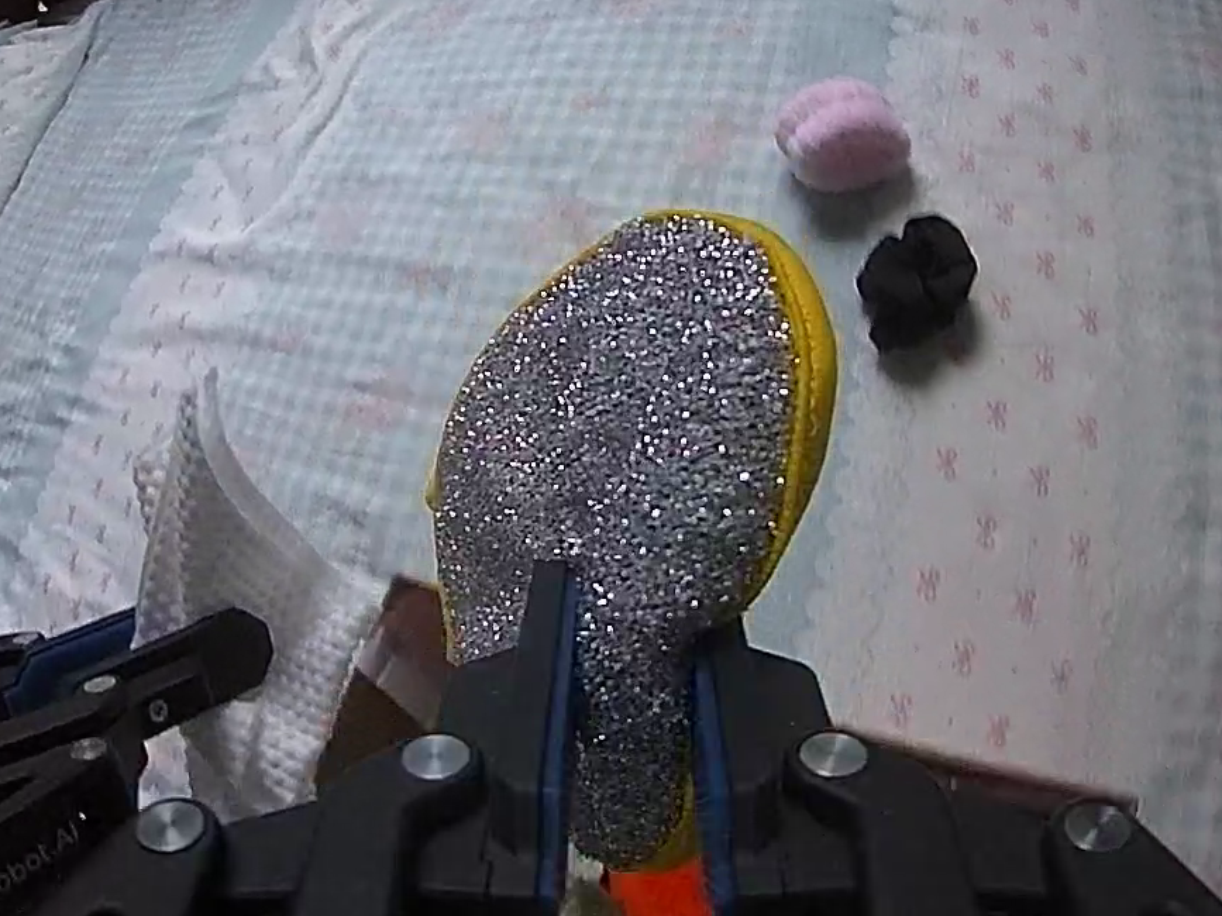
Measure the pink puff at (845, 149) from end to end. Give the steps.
True span ≈ 6.7 cm
Edges: (822, 80), (859, 191)
Apparent span = √((859 - 822)² + (191 - 80)²) = 117 px
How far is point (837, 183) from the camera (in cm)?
47.5
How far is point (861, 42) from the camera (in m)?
0.53
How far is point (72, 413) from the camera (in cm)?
62.8
